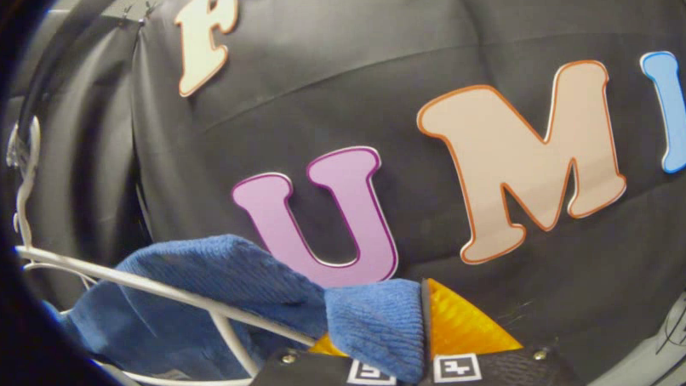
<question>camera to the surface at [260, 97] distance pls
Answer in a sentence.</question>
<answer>It's about 0.442 m away.</answer>
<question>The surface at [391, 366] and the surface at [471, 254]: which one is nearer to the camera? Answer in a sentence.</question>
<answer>It's the surface at [391, 366].</answer>
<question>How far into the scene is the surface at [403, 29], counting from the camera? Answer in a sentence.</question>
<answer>I'd estimate 0.352 m.</answer>
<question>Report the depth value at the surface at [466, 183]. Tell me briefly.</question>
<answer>0.368 m, roughly.</answer>
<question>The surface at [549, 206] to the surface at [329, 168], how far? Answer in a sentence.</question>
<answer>My estimate is 0.360 m.</answer>
